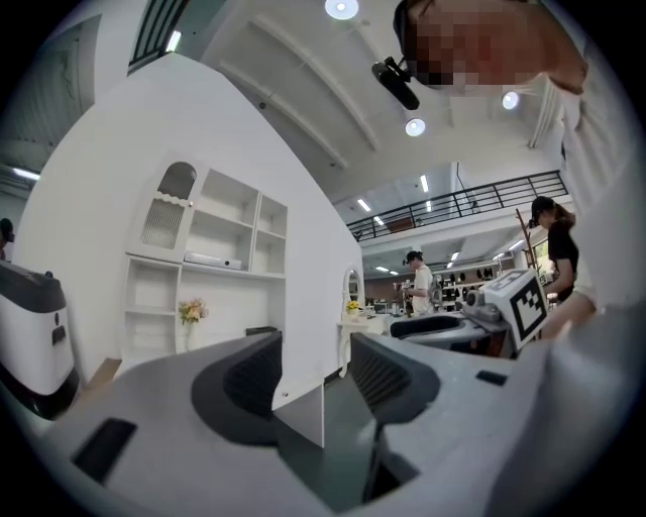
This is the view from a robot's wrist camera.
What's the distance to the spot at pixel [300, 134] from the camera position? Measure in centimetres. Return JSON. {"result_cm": 427.0}
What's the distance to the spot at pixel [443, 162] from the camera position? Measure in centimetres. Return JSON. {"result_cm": 373.8}
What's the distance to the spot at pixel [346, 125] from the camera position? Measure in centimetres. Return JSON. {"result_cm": 406.1}
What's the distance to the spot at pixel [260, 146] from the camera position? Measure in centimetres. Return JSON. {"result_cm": 142.8}
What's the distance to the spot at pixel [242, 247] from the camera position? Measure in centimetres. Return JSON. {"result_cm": 103.2}
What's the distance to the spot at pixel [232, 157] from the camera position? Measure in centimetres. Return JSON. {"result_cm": 114.4}
